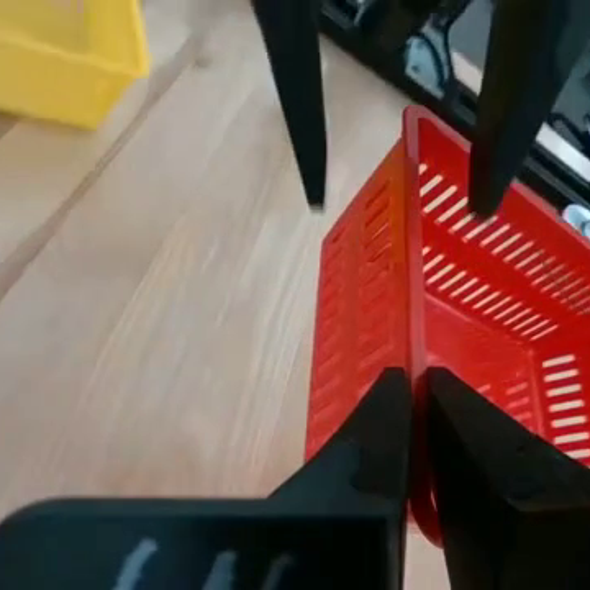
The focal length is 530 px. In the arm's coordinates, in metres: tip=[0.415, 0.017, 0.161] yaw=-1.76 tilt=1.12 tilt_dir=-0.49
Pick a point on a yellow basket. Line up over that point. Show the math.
Yellow basket: at (36, 58)
Going straight down, the gripper lands at: (176, 559)
Offset right in the image ≈ -0.127 m
Offset up in the image ≈ 0.188 m
Image right, in the arm's axes = (cos(yaw), sin(yaw)) = (cos(-1.76), sin(-1.76)) = (-0.188, -0.982)
Image up, in the arm's axes = (-sin(yaw), cos(yaw)) = (0.982, -0.188)
Move = offset right × image right + offset up × image up = -0.127 × (-0.188, -0.982) + 0.188 × (0.982, -0.188) = (0.208, 0.089) m
Target = tip + move = (0.415, 0.017) + (0.208, 0.089) = (0.623, 0.106) m
Distance to move = √(0.208² + 0.089²) = 0.226 m
Lined up before the move (within 0.02 m)? 0.226 ≥ 0.02, so no
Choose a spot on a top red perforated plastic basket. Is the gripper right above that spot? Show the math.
Top red perforated plastic basket: at (492, 297)
Going straight down, the gripper lands at: (176, 559)
Offset right in the image ≈ 0.073 m
Offset up in the image ≈ 0.083 m
Image right, in the arm's axes = (cos(yaw), sin(yaw)) = (cos(-1.76), sin(-1.76)) = (-0.188, -0.982)
Image up, in the arm's axes = (-sin(yaw), cos(yaw)) = (0.982, -0.188)
Move = offset right × image right + offset up × image up = 0.073 × (-0.188, -0.982) + 0.083 × (0.982, -0.188) = (0.068, -0.087) m
Target = tip + move = (0.415, 0.017) + (0.068, -0.087) = (0.483, -0.070) m
Distance to move = √(0.068² + (-0.087)²) = 0.110 m
Lined up (within 0.02 m)? 0.110 ≥ 0.02, so no
